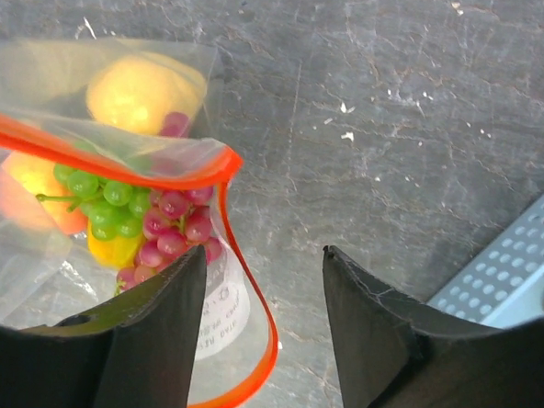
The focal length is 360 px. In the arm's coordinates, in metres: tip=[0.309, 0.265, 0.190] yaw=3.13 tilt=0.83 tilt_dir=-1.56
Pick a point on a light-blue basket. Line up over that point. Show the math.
Light-blue basket: pixel (500, 290)
Going straight down, the gripper lands at: (271, 217)
Error right in the picture: about 0.168 m
Error up in the picture: about -0.049 m
Picture right, in the arm's axes = (cos(yaw), sin(yaw)) = (cos(3.13), sin(3.13)) = (-1.000, 0.012)
Picture up, in the arm's axes = (-sin(yaw), cos(yaw)) = (-0.012, -1.000)
Move = error right * picture right + error up * picture up = 0.168 * (-1.000, 0.012) + (-0.049) * (-0.012, -1.000) = (-0.167, 0.051) m
New position = tip + move = (0.309, 0.265) + (-0.167, 0.051) = (0.142, 0.316) m
Length of the move = sqrt((-0.167)^2 + 0.051^2) = 0.175 m
Lined up before the move (within 0.02 m)? 0.175 >= 0.02, so no
